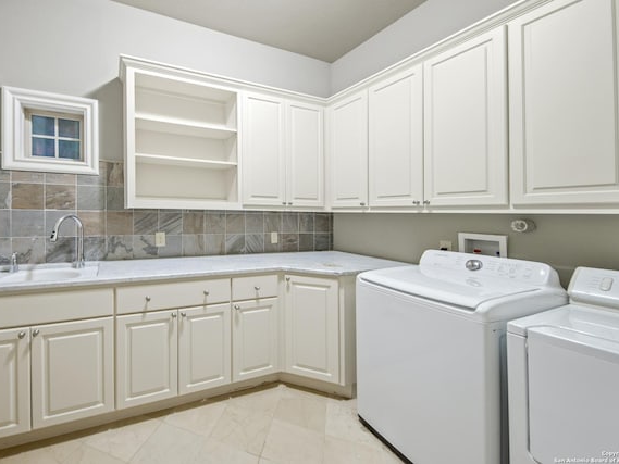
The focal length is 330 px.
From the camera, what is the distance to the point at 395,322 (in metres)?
1.60

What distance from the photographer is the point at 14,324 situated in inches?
61.5

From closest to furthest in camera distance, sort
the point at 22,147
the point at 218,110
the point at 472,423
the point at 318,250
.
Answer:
the point at 472,423 → the point at 22,147 → the point at 218,110 → the point at 318,250

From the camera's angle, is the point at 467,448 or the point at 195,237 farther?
the point at 195,237

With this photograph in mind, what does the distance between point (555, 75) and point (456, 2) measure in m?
1.09

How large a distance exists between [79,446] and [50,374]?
16.1 inches

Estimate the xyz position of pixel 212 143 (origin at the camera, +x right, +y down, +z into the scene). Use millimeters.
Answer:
(-807, -731, 2692)

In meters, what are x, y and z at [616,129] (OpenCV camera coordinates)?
(1.15, -0.38, 1.27)

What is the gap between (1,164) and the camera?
2009 mm

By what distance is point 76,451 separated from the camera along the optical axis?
163cm

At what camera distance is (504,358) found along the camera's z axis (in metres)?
1.26

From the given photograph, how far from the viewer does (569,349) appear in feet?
3.35

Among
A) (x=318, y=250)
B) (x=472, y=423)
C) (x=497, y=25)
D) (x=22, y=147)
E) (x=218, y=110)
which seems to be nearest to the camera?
(x=472, y=423)

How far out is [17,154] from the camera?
205 centimetres

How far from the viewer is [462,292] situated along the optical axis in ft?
4.55

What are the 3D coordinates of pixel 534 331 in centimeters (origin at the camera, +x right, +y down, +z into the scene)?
(74, 33, 111)

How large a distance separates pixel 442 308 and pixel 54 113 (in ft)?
8.81

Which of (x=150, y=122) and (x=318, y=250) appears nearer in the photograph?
(x=150, y=122)

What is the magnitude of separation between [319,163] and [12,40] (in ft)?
7.32

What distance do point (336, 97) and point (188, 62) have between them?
1.23 metres

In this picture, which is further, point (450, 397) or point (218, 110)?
point (218, 110)

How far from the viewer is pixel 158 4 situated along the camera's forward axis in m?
2.36

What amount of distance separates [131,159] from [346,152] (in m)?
1.56
